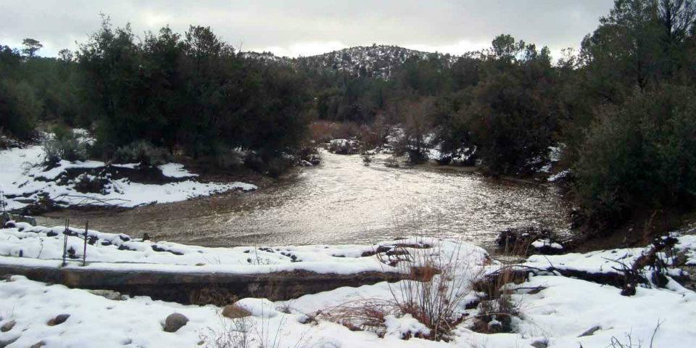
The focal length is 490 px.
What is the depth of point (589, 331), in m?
5.105
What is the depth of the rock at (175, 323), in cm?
531.6
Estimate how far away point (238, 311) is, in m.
5.703
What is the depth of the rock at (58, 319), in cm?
523.4
